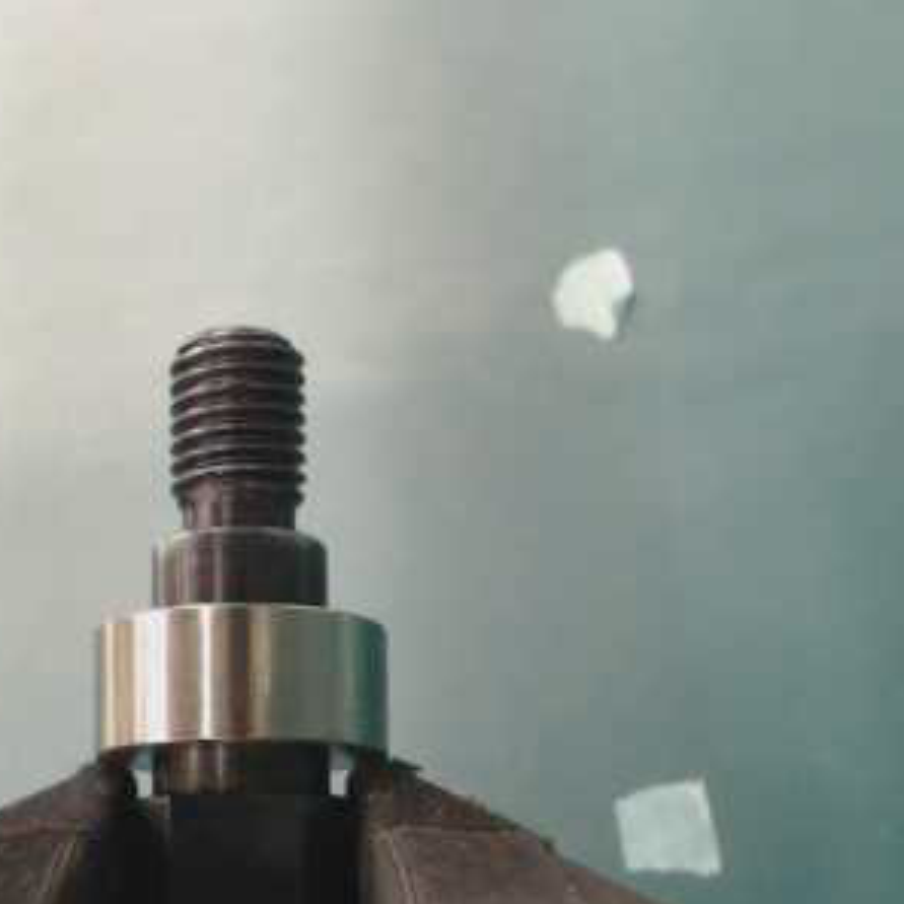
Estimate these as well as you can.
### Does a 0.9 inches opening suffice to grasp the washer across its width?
yes

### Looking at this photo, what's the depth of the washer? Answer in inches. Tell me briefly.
Maybe 6.1 inches.

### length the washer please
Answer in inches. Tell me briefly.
Around 0.9 inches long.

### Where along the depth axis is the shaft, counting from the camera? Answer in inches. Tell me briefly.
That's 6.3 inches.

